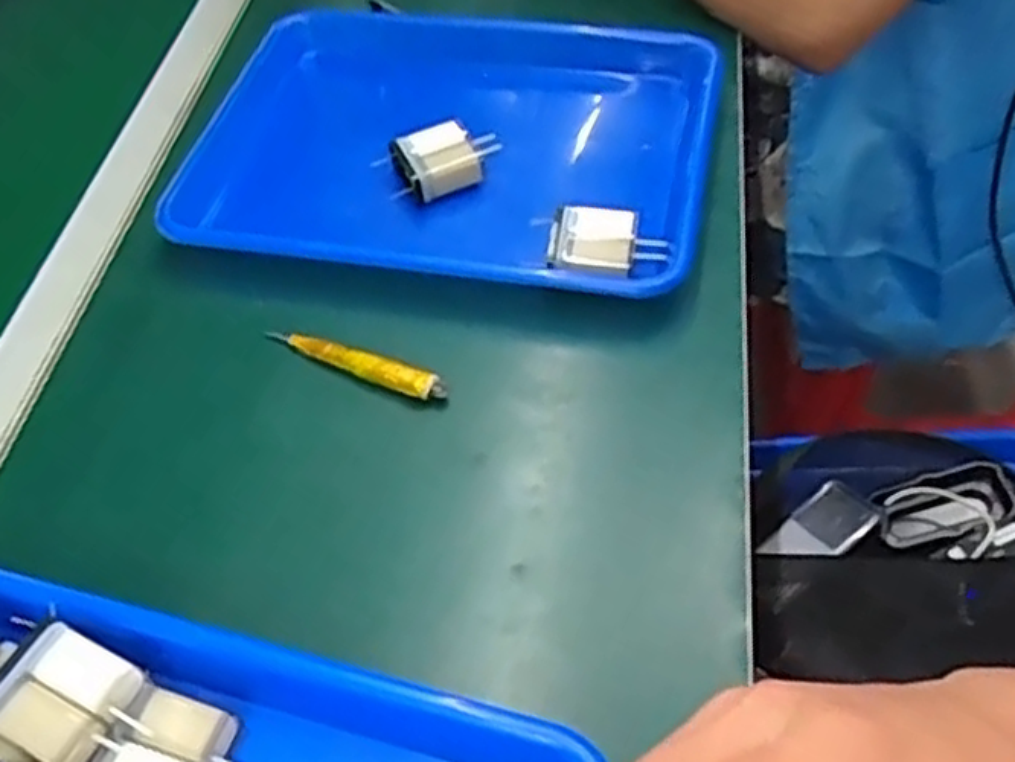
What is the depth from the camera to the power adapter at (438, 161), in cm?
62.8
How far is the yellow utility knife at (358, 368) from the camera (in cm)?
54.6
